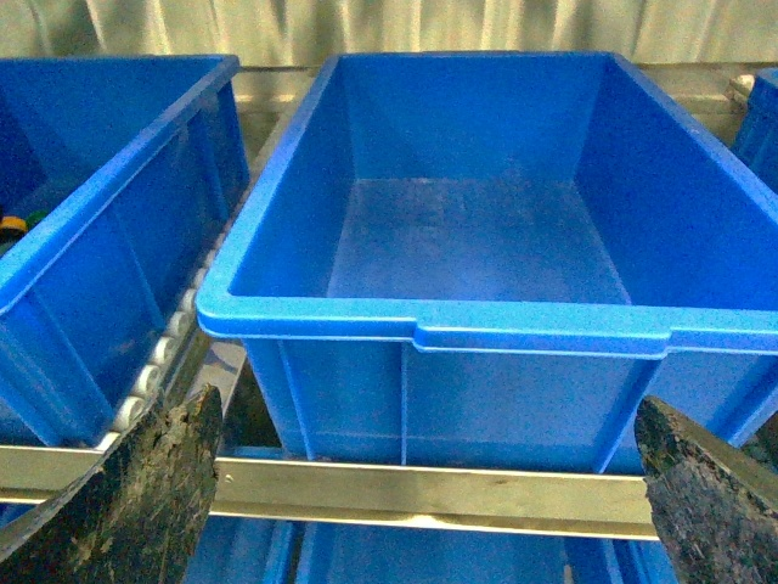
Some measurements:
The axial distance from the jaws to the box at x=426, y=321 is 11 centimetres.
